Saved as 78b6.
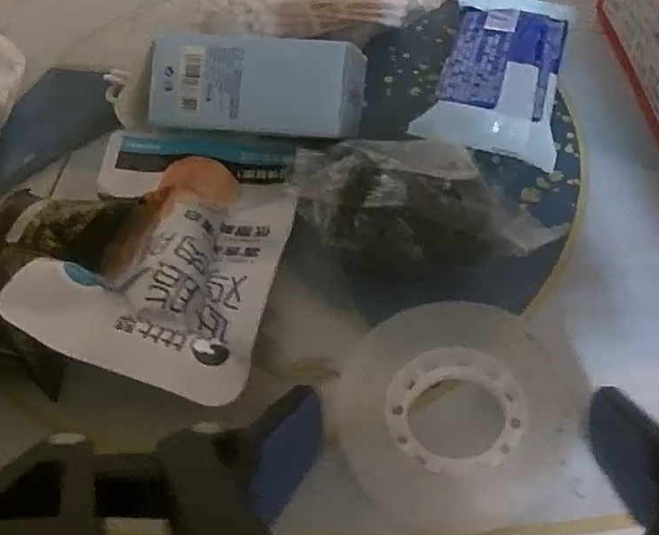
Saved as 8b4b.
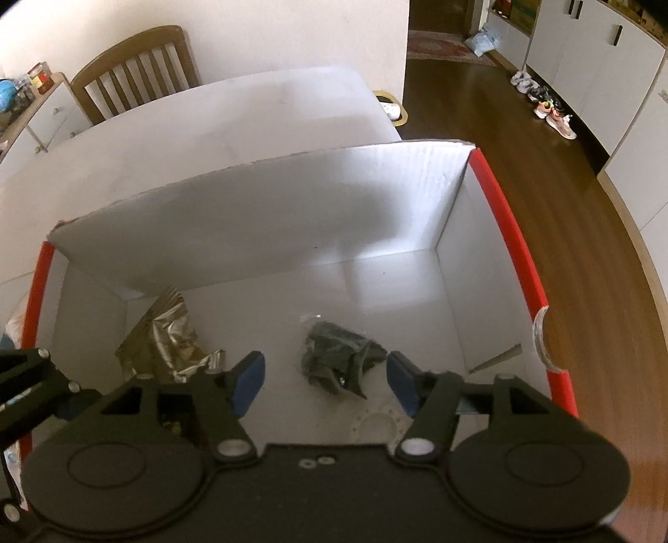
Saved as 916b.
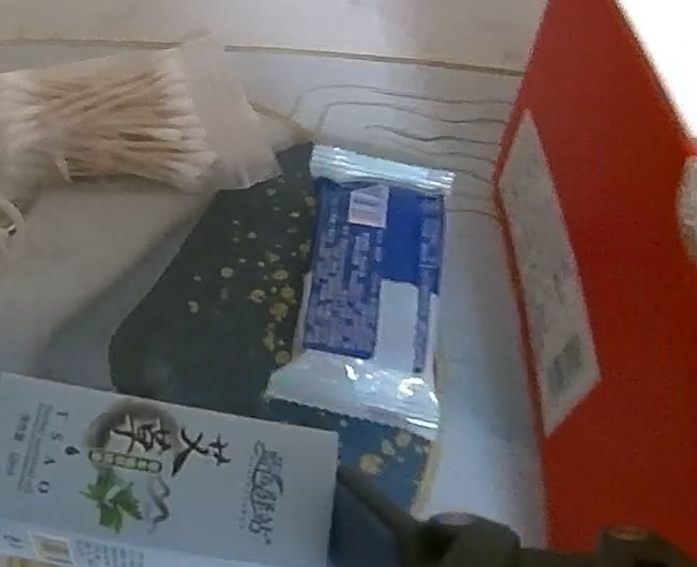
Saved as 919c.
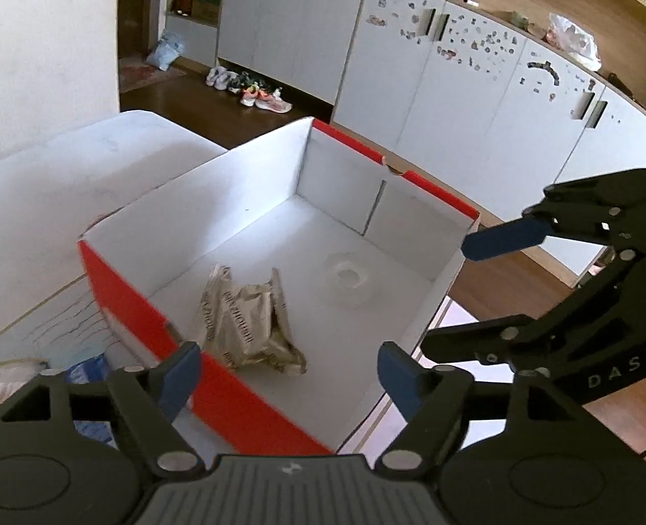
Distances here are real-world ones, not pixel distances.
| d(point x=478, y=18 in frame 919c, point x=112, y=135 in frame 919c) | 159.6 cm. |
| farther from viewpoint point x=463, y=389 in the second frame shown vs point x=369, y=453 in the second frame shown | Point x=463, y=389 in the second frame shown. |
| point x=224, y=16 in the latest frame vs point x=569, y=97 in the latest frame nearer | Point x=569, y=97 in the latest frame. |
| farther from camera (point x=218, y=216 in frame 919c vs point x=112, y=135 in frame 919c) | Point x=112, y=135 in frame 919c. |
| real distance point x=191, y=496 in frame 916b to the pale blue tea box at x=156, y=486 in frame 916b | 0.6 cm. |
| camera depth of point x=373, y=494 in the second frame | 4.7 cm. |
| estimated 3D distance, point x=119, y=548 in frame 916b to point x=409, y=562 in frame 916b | 4.7 cm. |
